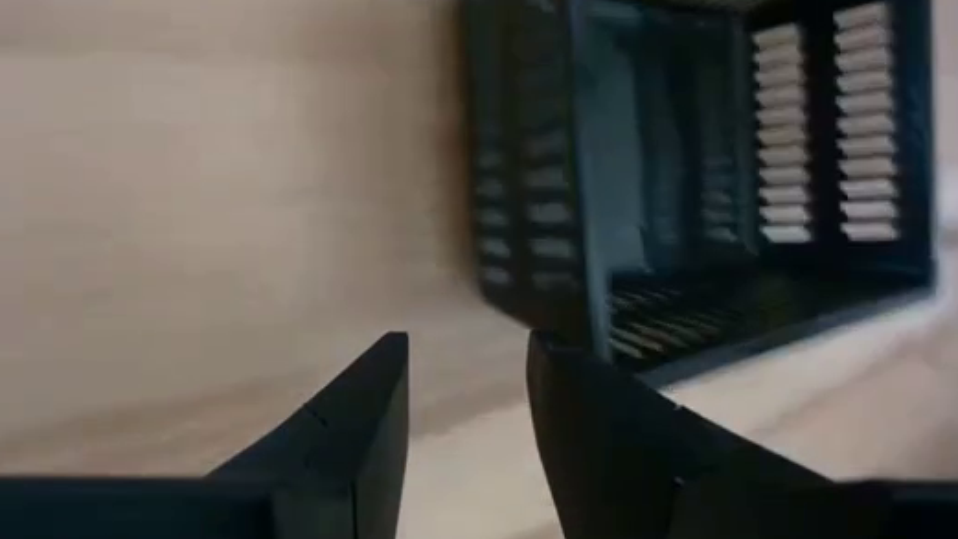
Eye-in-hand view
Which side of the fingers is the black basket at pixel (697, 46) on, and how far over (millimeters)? 89 mm right
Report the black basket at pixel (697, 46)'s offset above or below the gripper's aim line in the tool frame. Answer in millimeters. 50 mm up
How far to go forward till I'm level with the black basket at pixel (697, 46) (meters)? ~0.122 m
